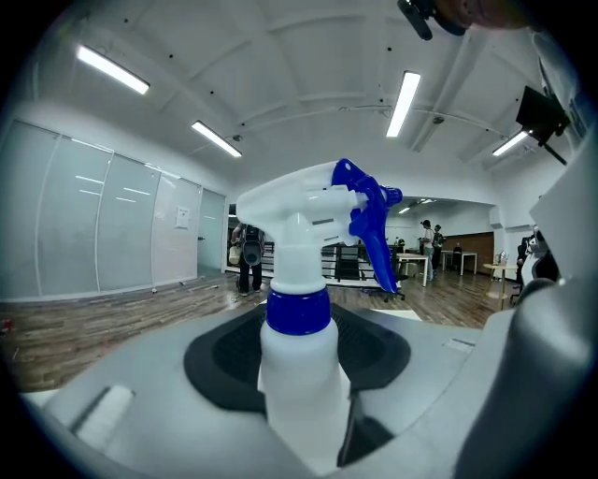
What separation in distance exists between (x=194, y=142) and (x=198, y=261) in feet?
9.99

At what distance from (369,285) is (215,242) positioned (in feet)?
13.65

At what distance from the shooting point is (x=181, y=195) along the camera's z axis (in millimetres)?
2639

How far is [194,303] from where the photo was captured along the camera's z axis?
5.962 ft

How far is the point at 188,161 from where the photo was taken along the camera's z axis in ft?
8.68

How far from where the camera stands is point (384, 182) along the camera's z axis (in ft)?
9.28

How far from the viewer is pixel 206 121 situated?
7.499ft

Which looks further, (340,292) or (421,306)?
(340,292)

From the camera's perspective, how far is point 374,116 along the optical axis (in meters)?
2.10

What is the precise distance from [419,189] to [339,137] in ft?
7.20

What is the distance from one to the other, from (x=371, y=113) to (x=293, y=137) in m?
1.80

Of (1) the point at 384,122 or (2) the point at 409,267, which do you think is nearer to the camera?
(1) the point at 384,122

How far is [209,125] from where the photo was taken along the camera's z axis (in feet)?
8.01

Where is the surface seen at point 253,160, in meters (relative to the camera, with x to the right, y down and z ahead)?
(-1.336, -2.309, 3.858)

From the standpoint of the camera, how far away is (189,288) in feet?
7.69

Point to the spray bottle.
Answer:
[300, 366]

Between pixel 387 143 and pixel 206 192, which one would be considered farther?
pixel 206 192

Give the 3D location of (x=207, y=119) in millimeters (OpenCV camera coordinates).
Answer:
(-1988, -2600, 2252)
